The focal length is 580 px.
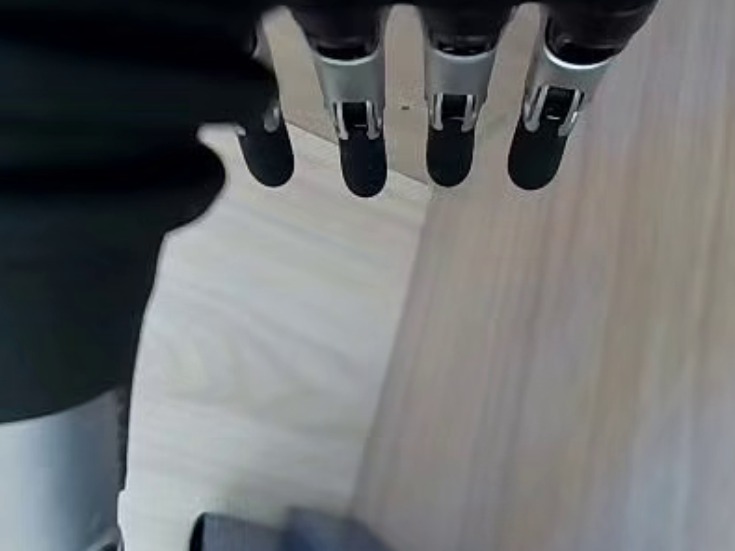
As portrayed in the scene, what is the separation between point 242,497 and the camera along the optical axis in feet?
1.292

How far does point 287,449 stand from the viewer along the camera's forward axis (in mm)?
411

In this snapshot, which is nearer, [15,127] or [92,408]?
[15,127]

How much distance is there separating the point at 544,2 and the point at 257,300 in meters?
0.362

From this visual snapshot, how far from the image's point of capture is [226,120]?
0.214ft

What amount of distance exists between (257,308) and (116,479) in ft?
1.101

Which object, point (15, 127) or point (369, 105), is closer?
point (15, 127)

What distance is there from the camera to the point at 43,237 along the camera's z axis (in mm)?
53

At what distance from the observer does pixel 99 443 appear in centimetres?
7.9

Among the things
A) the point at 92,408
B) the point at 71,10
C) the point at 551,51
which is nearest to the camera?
the point at 71,10

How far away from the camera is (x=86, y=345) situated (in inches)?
2.59

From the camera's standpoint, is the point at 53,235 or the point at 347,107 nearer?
the point at 53,235

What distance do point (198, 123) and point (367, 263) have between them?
1.304 ft

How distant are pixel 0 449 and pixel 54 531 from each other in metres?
0.022

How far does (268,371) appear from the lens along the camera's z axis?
0.419m

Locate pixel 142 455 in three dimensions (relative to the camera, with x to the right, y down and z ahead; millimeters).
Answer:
(-151, 119, 375)

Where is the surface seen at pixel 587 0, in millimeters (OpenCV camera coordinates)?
(29, -36, 81)

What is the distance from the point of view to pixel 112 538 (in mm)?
99

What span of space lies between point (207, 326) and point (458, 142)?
28.3 cm

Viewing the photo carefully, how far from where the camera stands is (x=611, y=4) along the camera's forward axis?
0.084 m

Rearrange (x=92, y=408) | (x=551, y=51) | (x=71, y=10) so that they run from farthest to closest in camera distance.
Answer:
(x=551, y=51)
(x=92, y=408)
(x=71, y=10)

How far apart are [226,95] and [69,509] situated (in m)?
0.064

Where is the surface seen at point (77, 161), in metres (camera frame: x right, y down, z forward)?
(-0.026, -0.010, 0.051)
